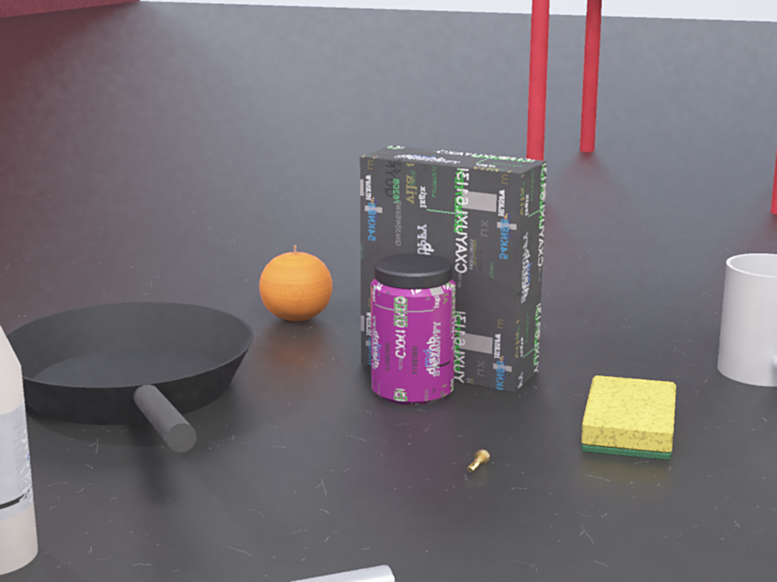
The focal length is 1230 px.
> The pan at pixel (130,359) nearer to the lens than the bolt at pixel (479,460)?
No
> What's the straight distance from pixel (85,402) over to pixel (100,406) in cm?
Roughly 1.3 cm.
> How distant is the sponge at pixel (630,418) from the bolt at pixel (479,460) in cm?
13.7 cm or so.
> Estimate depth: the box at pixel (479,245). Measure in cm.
113.4 cm, roughly.
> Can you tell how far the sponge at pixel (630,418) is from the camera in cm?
It's 103.4 cm away.
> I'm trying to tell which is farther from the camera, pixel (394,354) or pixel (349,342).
It's pixel (349,342).
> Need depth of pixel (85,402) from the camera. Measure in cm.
That's 106.3 cm.
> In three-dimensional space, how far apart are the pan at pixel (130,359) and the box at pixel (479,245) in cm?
Straight line: 37.1 cm.
